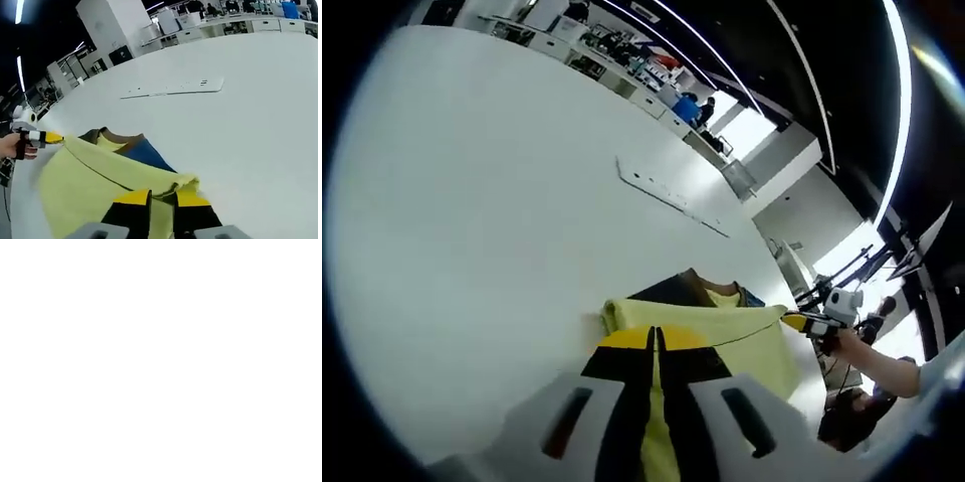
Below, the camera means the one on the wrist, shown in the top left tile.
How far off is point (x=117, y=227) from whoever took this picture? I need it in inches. 2.2 in
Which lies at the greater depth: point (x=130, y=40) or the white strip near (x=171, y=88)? point (x=130, y=40)
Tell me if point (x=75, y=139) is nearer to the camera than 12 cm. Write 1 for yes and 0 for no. 0
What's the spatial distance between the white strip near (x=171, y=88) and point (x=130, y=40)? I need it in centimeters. 251.6 cm
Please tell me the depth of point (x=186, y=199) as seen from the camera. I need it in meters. 0.087 m
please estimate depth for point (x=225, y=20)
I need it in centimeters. 170.3 cm
